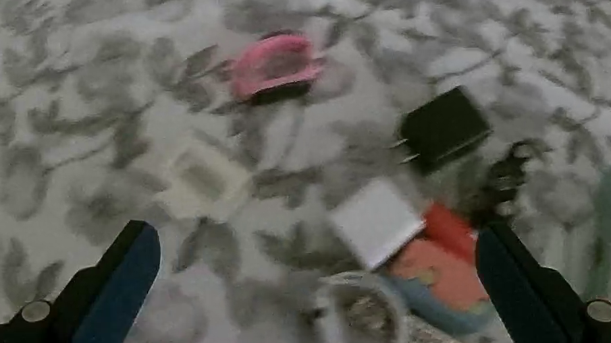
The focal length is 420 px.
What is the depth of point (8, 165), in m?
0.25
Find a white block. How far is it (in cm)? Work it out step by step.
Pixel: (379, 220)
Edge pixels: (352, 194), (400, 248)
Size in pixels = sqrt((400 - 352)^2 + (248 - 194)^2) = 72 px
Physical size ≈ 4.2 cm
Distance from the camera = focal length * physical size / size in pixels = 420 * 4.2 / 72 = 24.5 cm
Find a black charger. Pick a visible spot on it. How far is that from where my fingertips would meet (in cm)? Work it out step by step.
Where the fingertips would meet: pixel (314, 219), depth ≈ 13.1 cm
Black charger: pixel (445, 129), depth ≈ 26.4 cm
Ahead = object depth - fingertip depth = 26.4 - 13.1 = 13.3 cm
Right of the fingertips ≈ 8.6 cm
Down from the fingertips ≈ -2.3 cm
Total distance = sqrt(ahead^2 + right^2 + down^2) = sqrt(13.3^2 + 8.6^2 + (-2.3)^2) = 16.0 cm
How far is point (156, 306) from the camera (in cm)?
21.8
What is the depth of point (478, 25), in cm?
34.6
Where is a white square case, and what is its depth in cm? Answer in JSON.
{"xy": [204, 182], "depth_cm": 23.9}
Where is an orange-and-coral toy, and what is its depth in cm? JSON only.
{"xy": [441, 257], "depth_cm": 22.7}
